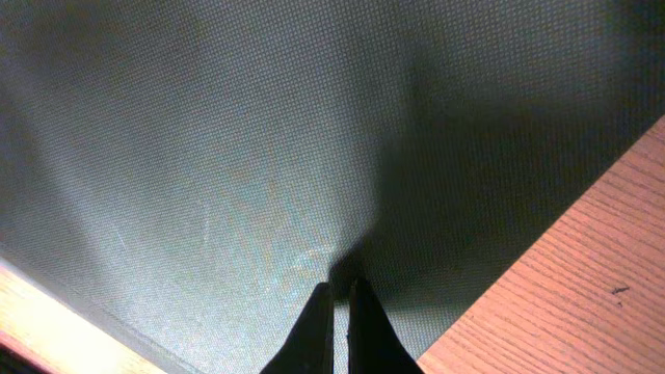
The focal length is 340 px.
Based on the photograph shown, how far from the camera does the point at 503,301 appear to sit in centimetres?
17.7

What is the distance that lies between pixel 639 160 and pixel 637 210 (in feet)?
0.08

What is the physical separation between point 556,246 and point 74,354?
1.170ft

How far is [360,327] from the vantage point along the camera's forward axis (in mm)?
70

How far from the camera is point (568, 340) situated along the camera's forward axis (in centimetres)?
17.5

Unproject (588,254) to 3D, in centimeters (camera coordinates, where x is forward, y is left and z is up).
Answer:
(15.9, -12.4, -3.3)

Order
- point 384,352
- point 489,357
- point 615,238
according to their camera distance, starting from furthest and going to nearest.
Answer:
1. point 489,357
2. point 615,238
3. point 384,352

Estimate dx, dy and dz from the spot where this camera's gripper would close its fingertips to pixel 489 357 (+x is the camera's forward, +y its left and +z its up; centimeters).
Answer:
(9.4, -9.1, -6.3)

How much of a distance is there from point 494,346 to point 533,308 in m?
0.03

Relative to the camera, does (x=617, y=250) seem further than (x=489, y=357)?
No

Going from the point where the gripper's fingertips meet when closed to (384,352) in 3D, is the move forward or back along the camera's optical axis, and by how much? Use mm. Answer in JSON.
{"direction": "back", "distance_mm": 35}

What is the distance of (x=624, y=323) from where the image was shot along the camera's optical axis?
0.17 m

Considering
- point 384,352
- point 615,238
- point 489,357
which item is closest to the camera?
point 384,352

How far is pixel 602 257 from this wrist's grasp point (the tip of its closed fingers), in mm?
145

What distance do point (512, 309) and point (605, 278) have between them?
4.4 centimetres

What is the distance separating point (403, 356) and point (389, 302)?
1.64 inches

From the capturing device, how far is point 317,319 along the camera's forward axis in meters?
0.07

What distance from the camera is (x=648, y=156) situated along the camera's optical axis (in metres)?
0.14

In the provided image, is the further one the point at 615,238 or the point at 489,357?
the point at 489,357

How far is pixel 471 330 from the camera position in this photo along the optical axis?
18.6 centimetres

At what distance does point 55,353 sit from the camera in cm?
28.0

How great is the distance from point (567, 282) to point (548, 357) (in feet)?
0.16

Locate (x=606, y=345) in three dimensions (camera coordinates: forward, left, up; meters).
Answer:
(0.172, -0.142, -0.082)

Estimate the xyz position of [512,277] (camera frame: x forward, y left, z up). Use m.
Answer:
(0.172, -0.094, -0.047)

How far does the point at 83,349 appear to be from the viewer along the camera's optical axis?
270mm
